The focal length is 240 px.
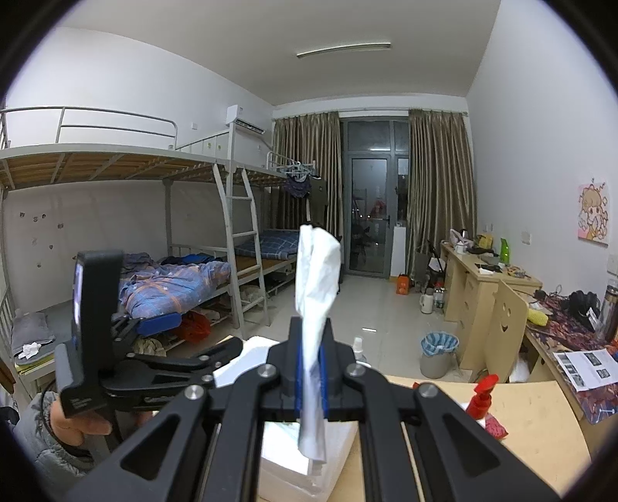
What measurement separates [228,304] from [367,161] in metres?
2.946

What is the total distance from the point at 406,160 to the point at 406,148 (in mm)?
204

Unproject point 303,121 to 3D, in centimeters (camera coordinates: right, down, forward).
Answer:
(-10.9, -241.4, 353.7)

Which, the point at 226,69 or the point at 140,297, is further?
the point at 226,69

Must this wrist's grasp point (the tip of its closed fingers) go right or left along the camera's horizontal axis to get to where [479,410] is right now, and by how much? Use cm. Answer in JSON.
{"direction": "right", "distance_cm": 18.4}

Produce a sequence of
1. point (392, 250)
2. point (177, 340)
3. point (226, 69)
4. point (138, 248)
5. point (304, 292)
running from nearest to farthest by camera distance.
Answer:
point (304, 292) < point (177, 340) < point (138, 248) < point (226, 69) < point (392, 250)

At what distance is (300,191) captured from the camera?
2825mm

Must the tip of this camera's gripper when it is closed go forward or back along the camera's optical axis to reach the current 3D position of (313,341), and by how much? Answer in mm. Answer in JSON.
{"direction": "back", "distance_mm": 27}

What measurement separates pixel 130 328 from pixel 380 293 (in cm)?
313.4

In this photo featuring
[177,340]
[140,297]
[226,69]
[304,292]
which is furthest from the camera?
[226,69]

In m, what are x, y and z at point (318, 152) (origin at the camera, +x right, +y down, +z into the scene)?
(0.135, -1.793, 3.545)

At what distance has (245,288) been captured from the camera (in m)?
2.351

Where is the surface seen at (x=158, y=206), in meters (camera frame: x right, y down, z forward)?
(-1.617, -0.612, 2.117)

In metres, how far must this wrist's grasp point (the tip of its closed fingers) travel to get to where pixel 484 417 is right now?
0.238

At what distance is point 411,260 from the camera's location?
325.7cm

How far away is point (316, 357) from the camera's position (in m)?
0.097

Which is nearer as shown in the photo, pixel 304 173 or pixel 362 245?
pixel 304 173

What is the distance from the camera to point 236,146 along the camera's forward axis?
3.094m

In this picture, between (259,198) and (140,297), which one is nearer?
(140,297)

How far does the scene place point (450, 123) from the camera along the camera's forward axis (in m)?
2.659

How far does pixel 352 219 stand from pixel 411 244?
1.059m

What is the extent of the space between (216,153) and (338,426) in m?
3.307

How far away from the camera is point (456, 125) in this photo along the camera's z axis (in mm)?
2617

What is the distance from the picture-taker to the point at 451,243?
262.4 centimetres

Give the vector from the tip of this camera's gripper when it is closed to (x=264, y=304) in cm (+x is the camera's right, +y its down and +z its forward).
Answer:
(-42.8, 34.7, 203.9)

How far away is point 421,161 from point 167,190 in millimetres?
3399

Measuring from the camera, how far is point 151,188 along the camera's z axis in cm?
199.2
